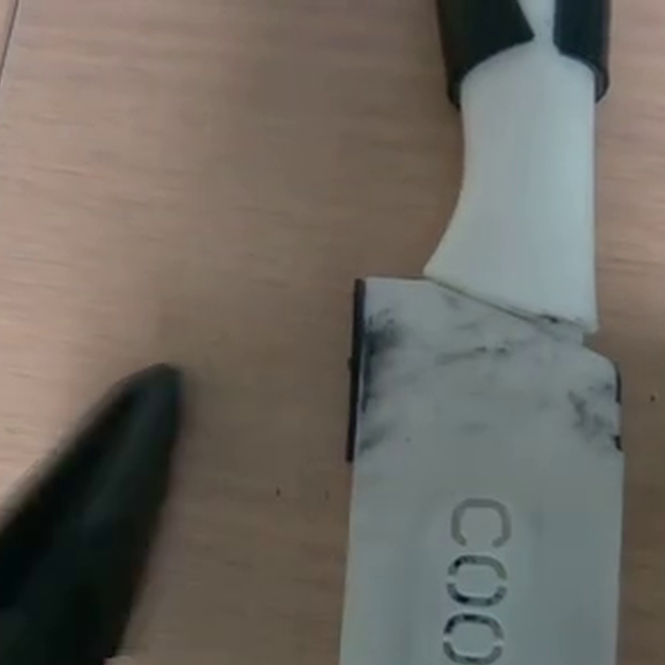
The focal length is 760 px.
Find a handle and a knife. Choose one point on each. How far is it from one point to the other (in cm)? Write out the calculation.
Handle: at (524, 46), depth ≈ 11.7 cm
Knife: at (478, 647), depth ≈ 10.3 cm
Difference in the image plane ≈ 9.0 cm
Depth difference = 11.7 - 10.3 = 1.4 cm
Straight-line distance = √(difference in the image plane² + depth difference²) = √(9.0² + 1.4²) = 9.1 cm
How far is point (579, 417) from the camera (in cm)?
10.9
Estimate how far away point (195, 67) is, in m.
0.135
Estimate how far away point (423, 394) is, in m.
0.108
